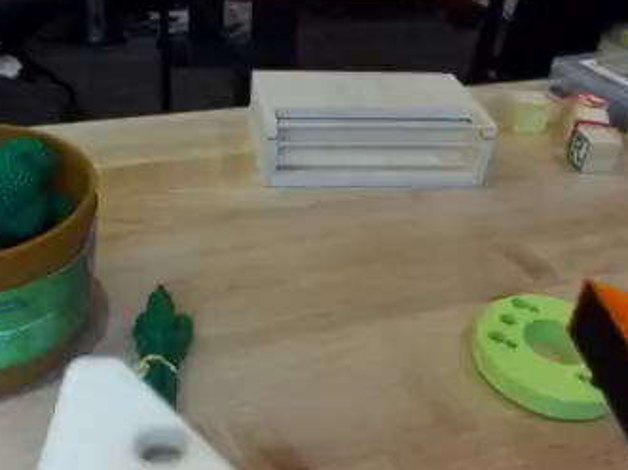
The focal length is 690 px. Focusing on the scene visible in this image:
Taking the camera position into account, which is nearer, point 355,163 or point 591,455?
point 591,455

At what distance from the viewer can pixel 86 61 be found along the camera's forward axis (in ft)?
9.891

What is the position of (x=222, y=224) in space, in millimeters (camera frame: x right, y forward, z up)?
(-67, 506, 8)

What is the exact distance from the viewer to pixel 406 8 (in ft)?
13.114

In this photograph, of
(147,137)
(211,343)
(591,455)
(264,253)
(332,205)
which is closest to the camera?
(591,455)

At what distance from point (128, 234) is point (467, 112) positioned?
0.963 feet

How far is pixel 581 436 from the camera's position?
1.238ft

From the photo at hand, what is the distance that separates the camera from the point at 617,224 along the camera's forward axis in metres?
0.563

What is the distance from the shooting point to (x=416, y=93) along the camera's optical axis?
1.983 ft

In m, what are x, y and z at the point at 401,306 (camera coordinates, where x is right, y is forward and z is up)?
(0.056, 0.451, -0.046)

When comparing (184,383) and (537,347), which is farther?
(537,347)

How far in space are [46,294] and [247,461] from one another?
12.9 centimetres

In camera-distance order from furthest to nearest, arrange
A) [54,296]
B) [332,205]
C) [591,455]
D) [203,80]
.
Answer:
[203,80] → [332,205] → [591,455] → [54,296]

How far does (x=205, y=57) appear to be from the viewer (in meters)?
3.184

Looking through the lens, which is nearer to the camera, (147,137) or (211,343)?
(211,343)

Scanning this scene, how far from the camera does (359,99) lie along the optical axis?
0.581 metres

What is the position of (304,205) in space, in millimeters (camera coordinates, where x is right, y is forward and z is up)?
(-8, 540, 23)

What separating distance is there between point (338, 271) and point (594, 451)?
0.188m

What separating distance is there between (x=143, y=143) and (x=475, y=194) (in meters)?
0.284

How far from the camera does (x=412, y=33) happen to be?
368.4cm

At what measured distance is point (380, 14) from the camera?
3.881 metres

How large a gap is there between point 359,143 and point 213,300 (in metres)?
0.208

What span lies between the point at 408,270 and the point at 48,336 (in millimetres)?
247
